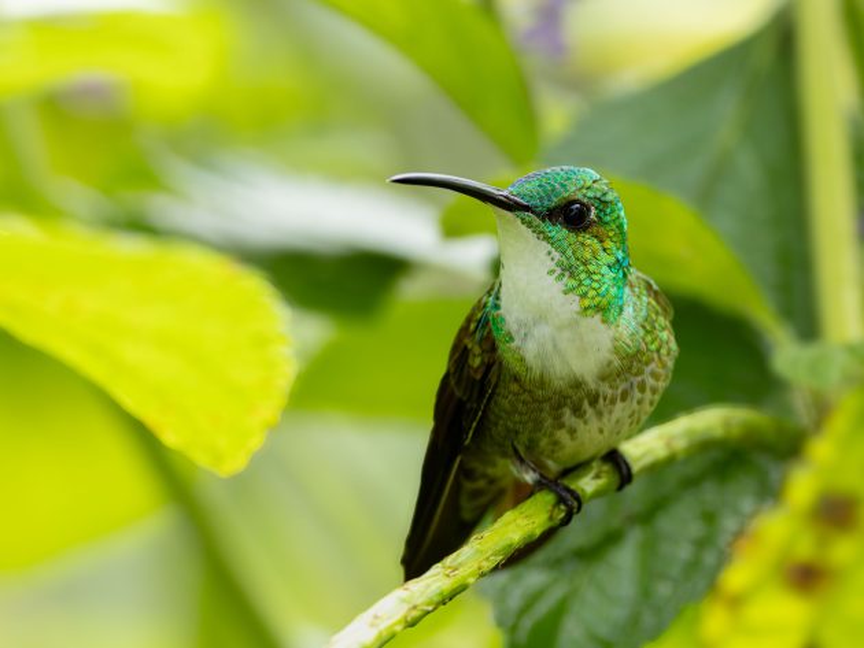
the hummingbird_width	30 millimetres.
